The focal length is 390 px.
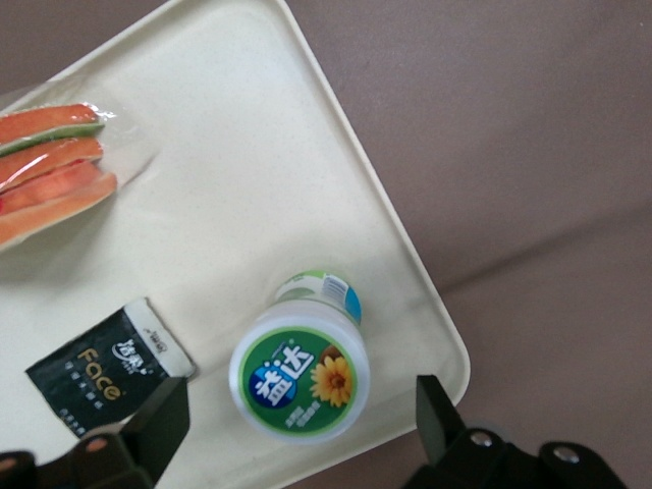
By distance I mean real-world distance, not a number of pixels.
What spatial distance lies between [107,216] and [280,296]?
0.12 meters

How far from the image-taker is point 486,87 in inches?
8.07

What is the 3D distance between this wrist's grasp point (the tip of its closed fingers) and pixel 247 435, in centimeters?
11.8

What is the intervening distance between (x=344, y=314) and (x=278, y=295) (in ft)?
0.19

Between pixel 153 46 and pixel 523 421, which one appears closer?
pixel 153 46

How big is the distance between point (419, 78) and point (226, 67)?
0.10 metres

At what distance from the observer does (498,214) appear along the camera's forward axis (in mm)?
215

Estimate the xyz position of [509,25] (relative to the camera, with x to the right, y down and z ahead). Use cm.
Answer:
(9.2, -11.3, 19.9)

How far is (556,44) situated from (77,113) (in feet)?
0.82

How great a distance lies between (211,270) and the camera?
228mm

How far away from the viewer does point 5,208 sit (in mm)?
167

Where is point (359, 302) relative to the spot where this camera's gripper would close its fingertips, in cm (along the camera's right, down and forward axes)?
(2.6, -2.1, 6.6)

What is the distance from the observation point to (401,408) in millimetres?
232

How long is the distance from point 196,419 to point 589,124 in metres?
0.28

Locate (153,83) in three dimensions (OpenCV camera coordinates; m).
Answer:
(-0.096, -0.088, 0.212)

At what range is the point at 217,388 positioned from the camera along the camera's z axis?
0.24m

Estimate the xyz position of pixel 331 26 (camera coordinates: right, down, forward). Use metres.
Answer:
(0.001, -0.115, 0.205)

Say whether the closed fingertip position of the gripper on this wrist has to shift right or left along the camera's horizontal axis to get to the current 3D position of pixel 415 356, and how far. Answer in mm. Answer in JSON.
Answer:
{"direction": "right", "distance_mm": 59}

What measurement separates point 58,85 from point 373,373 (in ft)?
0.79

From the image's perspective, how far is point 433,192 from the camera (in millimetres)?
215

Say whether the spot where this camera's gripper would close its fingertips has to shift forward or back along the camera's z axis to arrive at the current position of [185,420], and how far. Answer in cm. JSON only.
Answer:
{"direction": "back", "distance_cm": 1.8}

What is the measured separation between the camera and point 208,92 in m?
0.21

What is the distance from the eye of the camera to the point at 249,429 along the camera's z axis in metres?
0.24

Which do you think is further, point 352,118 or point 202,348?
point 202,348
